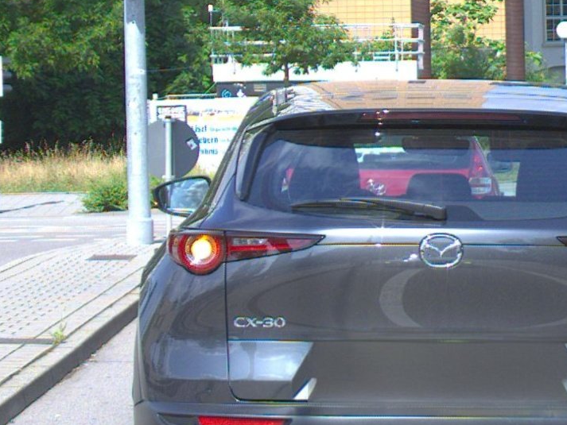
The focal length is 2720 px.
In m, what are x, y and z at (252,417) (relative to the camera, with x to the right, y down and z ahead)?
(-0.08, 0.54, 7.30)

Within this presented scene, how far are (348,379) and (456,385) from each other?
0.31 meters

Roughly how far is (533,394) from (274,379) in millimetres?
703

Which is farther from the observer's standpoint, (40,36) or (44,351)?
(40,36)

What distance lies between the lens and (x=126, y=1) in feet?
215

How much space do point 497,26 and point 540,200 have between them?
70448mm

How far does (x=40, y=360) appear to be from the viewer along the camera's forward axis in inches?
557

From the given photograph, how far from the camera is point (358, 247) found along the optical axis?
7216 millimetres

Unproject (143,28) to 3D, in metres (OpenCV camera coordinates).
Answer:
(-3.37, -4.41, 65.58)

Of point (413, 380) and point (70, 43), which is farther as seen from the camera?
point (70, 43)

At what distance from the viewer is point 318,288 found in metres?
7.27

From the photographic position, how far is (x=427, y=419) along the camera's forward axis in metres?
7.26

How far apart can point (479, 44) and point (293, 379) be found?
67.8 m

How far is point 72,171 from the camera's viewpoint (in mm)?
61881

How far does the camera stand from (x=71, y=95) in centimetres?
7165

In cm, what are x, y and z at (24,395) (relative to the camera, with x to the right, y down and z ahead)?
(-118, 82, 1251)

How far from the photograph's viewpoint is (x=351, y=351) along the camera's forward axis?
730 cm

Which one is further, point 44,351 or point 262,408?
point 44,351

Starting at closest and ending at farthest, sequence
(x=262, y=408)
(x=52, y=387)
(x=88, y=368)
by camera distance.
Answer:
(x=262, y=408) → (x=52, y=387) → (x=88, y=368)

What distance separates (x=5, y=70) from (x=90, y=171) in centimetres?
431

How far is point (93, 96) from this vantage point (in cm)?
7065

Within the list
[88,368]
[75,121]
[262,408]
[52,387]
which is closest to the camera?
[262,408]

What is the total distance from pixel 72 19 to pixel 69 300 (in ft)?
155
